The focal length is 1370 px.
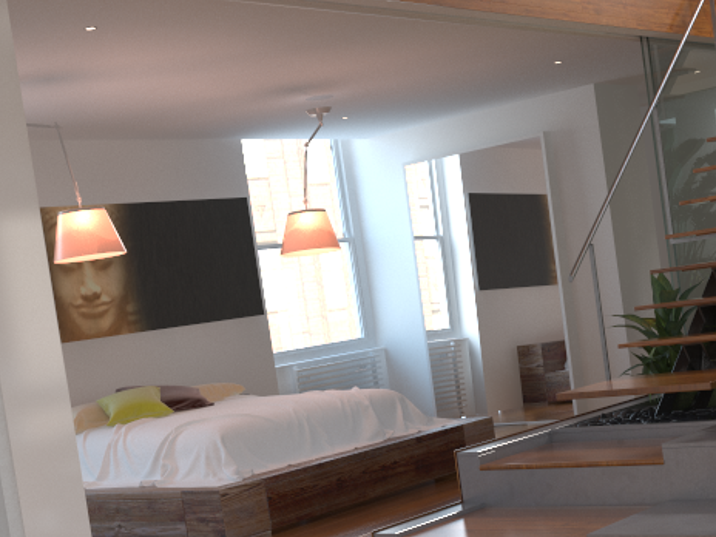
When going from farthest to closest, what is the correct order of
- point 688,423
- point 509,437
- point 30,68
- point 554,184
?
point 554,184 > point 30,68 > point 509,437 > point 688,423

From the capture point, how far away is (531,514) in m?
5.38

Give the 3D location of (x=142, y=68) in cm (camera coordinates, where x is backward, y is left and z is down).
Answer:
(-686, 105, -97)

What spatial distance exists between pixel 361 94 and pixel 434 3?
9.14 ft

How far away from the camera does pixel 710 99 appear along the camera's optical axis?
26.3ft

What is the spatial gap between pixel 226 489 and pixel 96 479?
1.23 metres

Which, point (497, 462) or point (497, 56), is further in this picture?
point (497, 56)

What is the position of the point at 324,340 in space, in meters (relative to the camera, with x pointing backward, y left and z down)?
(-10.76, 0.26, 0.57)

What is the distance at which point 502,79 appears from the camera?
8879mm

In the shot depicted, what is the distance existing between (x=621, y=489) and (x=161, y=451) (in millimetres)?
2778

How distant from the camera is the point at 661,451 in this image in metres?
5.37

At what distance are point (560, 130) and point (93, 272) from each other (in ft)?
11.3

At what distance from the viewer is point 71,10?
547 cm

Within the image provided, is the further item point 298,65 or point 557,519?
point 298,65

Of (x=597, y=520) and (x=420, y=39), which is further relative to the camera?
(x=420, y=39)

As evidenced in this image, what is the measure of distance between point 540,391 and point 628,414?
356cm

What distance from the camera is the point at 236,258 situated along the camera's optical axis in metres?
9.83

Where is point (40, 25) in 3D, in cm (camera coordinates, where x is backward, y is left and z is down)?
(-566, 127, -97)

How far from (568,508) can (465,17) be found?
236cm

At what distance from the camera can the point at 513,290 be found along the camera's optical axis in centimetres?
1009

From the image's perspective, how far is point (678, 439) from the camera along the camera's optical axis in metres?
5.22

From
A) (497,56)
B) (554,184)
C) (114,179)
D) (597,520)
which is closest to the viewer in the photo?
(597,520)

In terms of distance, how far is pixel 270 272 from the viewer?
34.2 ft
